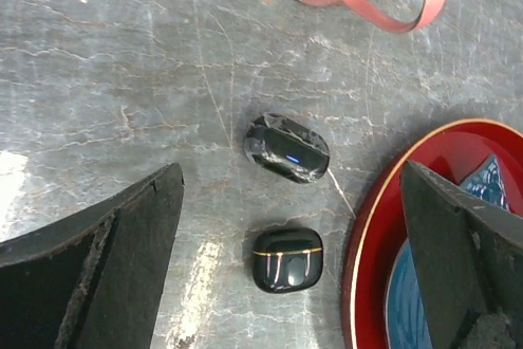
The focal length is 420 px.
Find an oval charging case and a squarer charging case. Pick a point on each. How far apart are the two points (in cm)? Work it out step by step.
Oval charging case: at (286, 148), depth ~ 28.5 cm
Squarer charging case: at (287, 258), depth ~ 28.3 cm
Gap in the image plane ~ 7.5 cm
Depth gap = 28.5 - 28.3 = 0.2 cm
Distance = sqrt(gap in the image plane**2 + depth gap**2) = sqrt(7.5**2 + 0.2**2) = 7.5 cm
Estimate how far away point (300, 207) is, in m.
0.32
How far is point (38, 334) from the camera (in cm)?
6.7
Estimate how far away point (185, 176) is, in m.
0.28
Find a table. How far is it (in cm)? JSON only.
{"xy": [79, 57], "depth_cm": 25.3}
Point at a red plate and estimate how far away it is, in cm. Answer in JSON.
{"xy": [375, 216], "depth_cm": 33.5}
